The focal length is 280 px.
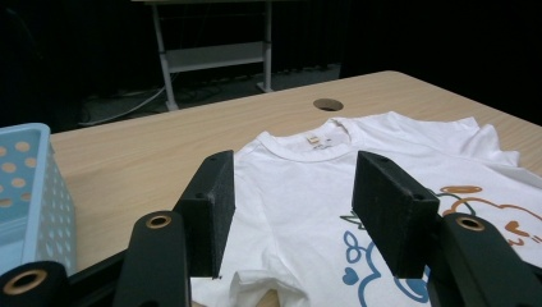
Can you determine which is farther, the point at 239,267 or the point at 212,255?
the point at 239,267

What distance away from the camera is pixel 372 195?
3.54 inches

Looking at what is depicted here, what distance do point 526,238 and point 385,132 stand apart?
7.26 inches

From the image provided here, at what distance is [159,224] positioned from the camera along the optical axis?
0.218 feet

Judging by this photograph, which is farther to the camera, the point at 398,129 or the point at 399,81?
the point at 399,81

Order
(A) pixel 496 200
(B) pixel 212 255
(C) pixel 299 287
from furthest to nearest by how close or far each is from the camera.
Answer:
(A) pixel 496 200
(C) pixel 299 287
(B) pixel 212 255

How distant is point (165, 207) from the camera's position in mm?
265

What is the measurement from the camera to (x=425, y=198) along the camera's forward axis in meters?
0.070

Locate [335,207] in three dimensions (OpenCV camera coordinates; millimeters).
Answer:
(62, 53, 268)

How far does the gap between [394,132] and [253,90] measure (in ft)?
6.535

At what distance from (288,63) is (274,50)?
201 millimetres

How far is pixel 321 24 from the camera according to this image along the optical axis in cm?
245.4

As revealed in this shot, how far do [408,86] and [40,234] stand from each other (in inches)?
22.85

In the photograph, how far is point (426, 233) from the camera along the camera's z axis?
2.81 inches

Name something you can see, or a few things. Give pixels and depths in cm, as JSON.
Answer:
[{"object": "shirt", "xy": [395, 137], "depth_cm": 37.0}]

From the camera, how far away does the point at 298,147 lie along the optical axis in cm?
35.0

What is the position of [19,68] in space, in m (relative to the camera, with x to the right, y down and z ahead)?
(-1.009, -0.342, 1.107)

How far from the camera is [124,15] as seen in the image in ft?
5.970
